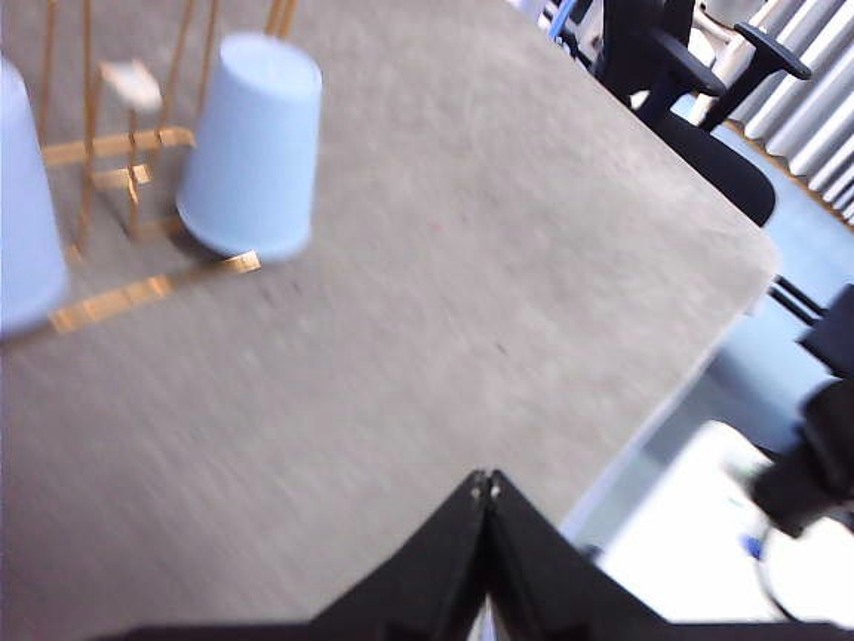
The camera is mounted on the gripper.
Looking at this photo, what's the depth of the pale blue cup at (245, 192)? 409 millimeters
